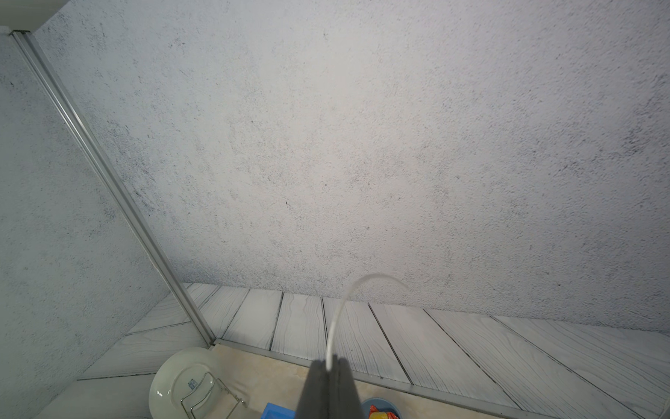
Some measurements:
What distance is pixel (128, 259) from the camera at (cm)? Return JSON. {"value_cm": 71.3}
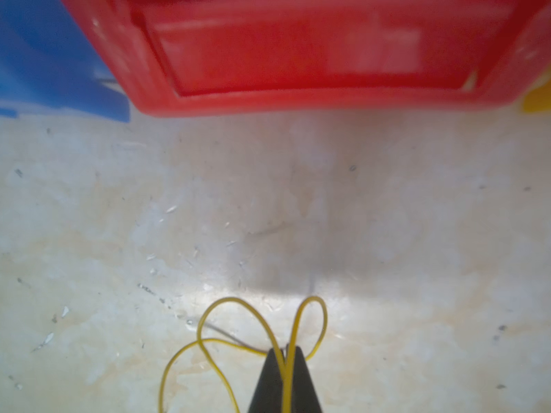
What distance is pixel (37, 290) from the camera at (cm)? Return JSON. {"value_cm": 12.8}
